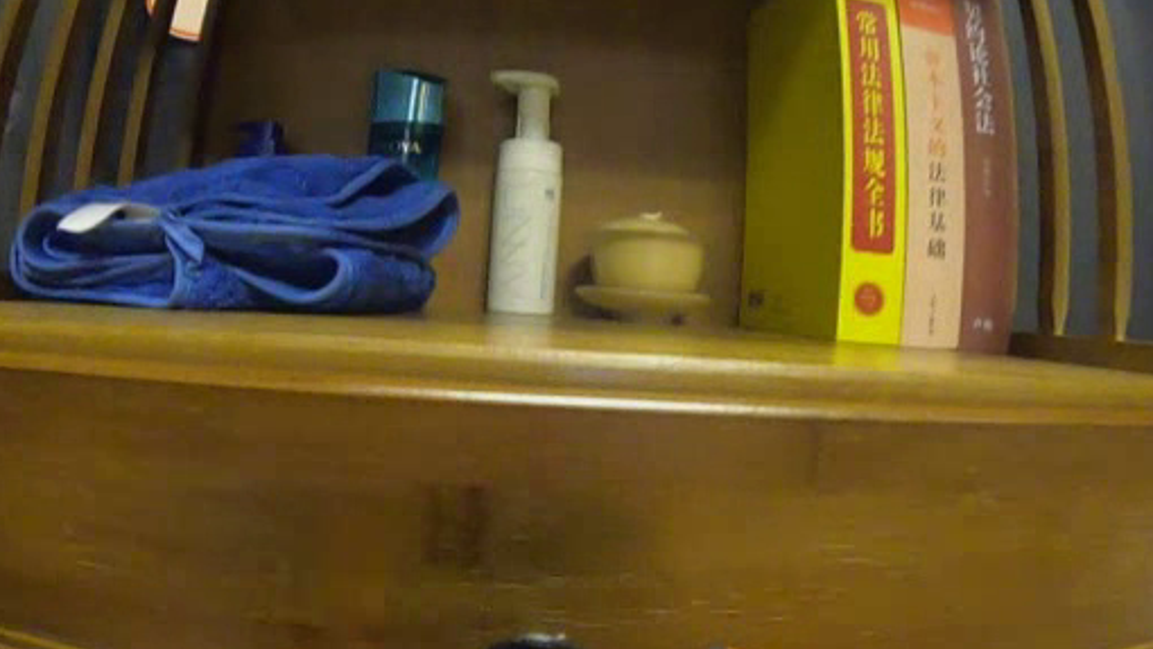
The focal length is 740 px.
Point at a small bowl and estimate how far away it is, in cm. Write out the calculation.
Location: (645, 254)
Edge pixels: (593, 253), (704, 253)
Span in the image = 704 − 593 = 111 px
Physical span ≈ 7.5 cm
Distance from the camera = focal length × physical span ÷ span in the image = 740 × 7.5 ÷ 111 = 50.0 cm
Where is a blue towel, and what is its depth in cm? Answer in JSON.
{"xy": [263, 231], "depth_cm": 27.4}
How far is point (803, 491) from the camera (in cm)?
16.9
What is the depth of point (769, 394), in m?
0.168
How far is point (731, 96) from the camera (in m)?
0.566
